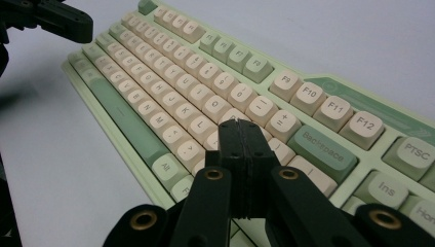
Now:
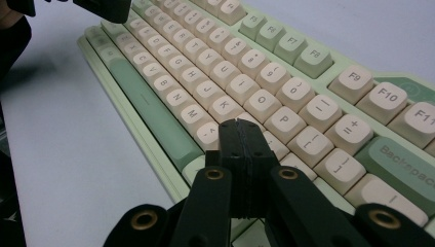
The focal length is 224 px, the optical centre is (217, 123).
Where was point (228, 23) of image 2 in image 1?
[190, 41]
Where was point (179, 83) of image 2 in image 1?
[149, 96]
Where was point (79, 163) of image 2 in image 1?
[67, 171]
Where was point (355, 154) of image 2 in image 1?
[287, 141]
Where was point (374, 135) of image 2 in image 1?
[302, 124]
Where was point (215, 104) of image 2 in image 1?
[178, 110]
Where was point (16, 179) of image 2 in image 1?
[10, 191]
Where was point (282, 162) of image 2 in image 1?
hidden
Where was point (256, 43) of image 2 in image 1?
[213, 57]
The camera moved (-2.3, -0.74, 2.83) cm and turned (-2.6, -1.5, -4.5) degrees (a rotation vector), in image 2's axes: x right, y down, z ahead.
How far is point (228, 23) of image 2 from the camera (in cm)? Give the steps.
Same point in image 1: (190, 41)
Lens distortion: small
Without the rotation = (190, 41) rotated by (2.6, 1.5, 4.5) degrees = (203, 28)
Shift in x = 203 - 228 = -25 px
Pixels from centre = 203 - 217 = -14 px
Depth = (focal length × move right - pixels from centre × move ahead) / shift = (224 × (-2.3) - (-14) × 2.83) / (-25) = (-515.2 - (-39.62)) / (-25) = -475.58 / (-25) = 19.0 cm
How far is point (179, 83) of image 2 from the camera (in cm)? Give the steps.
Same point in image 1: (149, 96)
Lens distortion: small
Without the rotation = (149, 96) rotated by (2.6, 1.5, 4.5) degrees = (158, 81)
Shift in x = 158 - 179 = -21 px
Pixels from centre = 158 - 217 = -59 px
Depth = (focal length × move right - pixels from centre × move ahead) / shift = (224 × (-2.3) - (-59) × 2.83) / (-21) = (-515.2 - (-166.97)) / (-21) = -348.23 / (-21) = 16.6 cm
